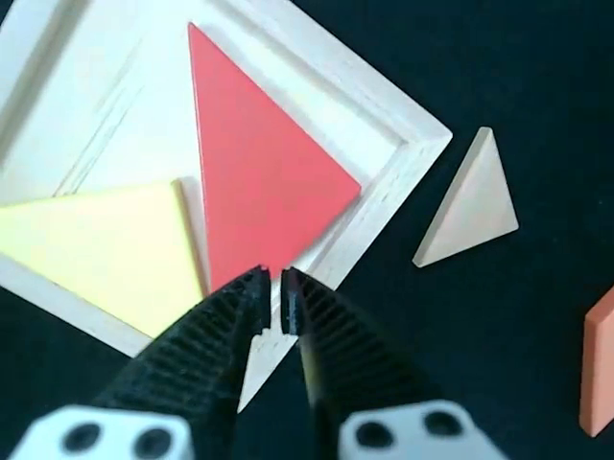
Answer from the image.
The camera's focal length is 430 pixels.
Find the distance between the red triangle located at 258,163 and the camera. (in mm) 140 mm
how far away is the tray located at 384,101 from the camera in this shot
(in mm) 136 mm
Need depth of the spot at pixel 476,223 from the camera. (in mm) 144 mm
From this vantage point, how far off is the spot at pixel 546,250? (in mm) 156 mm
How far does the spot at pixel 549,56 sit from the tray located at 384,101? (in mm) 55 mm
What's the spatial distance between the spot at pixel 249,78 and the red triangle located at 258,163? (in mm) 26 mm
